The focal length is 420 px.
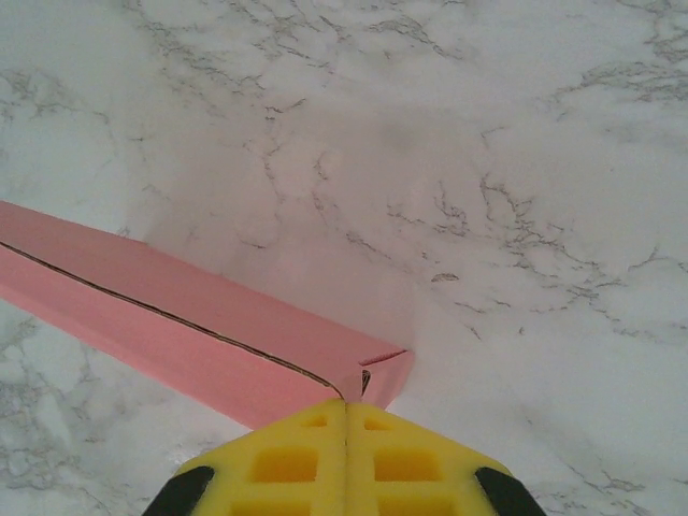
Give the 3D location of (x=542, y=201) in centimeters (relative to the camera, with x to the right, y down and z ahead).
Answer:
(10.9, -3.3, 23.2)

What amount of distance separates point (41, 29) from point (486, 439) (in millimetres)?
458

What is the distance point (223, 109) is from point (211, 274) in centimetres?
11.7

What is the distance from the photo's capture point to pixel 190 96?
30.3 cm

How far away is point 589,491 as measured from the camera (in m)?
0.205

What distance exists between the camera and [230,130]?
290 mm

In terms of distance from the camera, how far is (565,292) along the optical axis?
22.1cm

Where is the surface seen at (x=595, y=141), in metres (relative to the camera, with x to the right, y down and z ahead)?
(0.137, -0.066, 0.229)

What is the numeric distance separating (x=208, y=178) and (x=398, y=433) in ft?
0.828

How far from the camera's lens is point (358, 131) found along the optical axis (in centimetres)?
26.6

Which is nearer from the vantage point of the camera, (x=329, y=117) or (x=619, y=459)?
(x=619, y=459)

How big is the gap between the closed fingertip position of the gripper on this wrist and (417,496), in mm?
36

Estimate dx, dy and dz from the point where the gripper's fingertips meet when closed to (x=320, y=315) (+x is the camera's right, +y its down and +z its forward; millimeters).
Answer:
(-14, -4, 161)

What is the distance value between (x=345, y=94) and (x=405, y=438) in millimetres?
242

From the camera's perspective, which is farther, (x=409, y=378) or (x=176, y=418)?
(x=176, y=418)

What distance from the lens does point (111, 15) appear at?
336mm

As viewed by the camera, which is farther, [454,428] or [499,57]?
[499,57]

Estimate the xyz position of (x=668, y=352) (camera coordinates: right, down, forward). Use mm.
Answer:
(159, 44, 206)

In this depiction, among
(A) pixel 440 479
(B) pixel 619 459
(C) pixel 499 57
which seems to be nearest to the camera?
(A) pixel 440 479

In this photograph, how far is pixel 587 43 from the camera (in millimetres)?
238

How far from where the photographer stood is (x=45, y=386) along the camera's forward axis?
297 mm

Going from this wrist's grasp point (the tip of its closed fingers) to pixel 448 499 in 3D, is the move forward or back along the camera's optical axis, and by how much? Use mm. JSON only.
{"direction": "back", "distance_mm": 35}

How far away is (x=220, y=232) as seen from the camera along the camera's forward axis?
28.0cm

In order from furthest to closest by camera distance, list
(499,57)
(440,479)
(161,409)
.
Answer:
(161,409) > (499,57) > (440,479)

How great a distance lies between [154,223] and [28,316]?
122mm

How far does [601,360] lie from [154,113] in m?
0.328

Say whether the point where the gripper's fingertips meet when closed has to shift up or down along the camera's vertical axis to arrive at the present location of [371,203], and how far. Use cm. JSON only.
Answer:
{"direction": "up", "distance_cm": 7.1}
